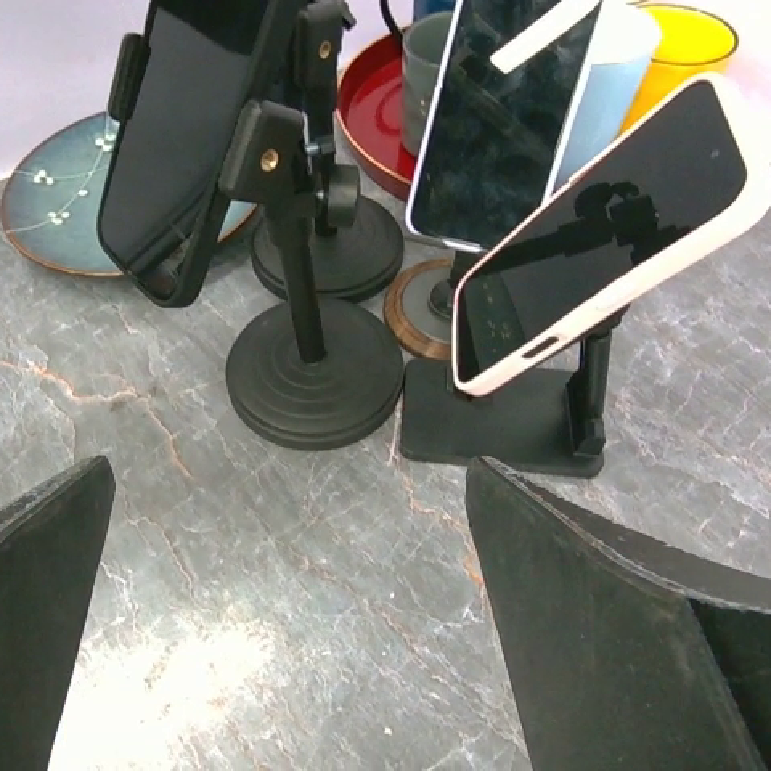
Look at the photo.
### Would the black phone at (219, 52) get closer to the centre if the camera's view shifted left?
yes

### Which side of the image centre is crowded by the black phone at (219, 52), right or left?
left

